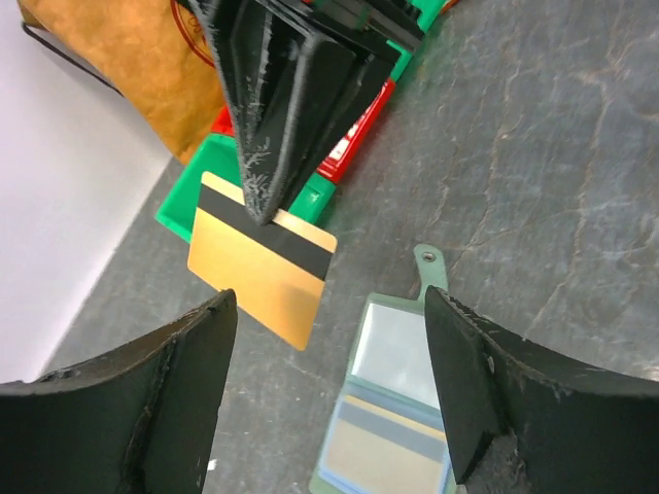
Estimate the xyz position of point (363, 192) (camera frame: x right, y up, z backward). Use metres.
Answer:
(0.028, 0.055, -0.402)

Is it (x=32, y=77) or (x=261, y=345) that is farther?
(x=32, y=77)

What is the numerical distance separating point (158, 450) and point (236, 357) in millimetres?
340

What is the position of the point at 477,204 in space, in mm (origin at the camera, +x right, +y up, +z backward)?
(115, 35, -326)

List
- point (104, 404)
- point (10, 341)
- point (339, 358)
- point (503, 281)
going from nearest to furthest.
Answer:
point (104, 404)
point (503, 281)
point (339, 358)
point (10, 341)

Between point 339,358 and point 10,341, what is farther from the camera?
point 10,341

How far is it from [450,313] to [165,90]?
48.7 cm

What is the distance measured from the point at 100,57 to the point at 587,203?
0.516 metres

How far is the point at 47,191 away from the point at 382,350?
586 mm

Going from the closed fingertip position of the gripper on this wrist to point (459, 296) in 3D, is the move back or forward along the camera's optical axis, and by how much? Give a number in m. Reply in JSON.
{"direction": "forward", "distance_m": 0.154}

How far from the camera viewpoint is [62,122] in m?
0.603

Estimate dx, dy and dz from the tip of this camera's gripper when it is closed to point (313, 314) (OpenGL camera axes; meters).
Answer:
(-0.007, -0.007, -0.015)

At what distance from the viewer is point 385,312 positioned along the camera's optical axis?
324mm

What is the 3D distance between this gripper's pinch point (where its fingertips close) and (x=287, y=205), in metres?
0.048

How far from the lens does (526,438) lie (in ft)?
0.235

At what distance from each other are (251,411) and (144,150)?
0.514 m

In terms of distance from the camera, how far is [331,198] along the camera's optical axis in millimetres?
425

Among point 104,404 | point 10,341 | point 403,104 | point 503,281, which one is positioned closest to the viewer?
point 104,404

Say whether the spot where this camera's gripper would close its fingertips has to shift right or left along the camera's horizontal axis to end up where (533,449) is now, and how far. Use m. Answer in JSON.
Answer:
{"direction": "right", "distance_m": 0.036}

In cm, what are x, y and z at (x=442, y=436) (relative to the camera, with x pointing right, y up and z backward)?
(6.9, -12.3, -26.1)

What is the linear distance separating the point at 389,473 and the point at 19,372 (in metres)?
0.660

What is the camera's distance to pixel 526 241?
0.291 m

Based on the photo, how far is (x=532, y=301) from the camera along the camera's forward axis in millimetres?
273

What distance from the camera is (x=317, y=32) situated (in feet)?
0.404

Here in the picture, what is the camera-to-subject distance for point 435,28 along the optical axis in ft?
1.457

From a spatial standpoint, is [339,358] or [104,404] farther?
[339,358]

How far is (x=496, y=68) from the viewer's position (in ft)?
1.218
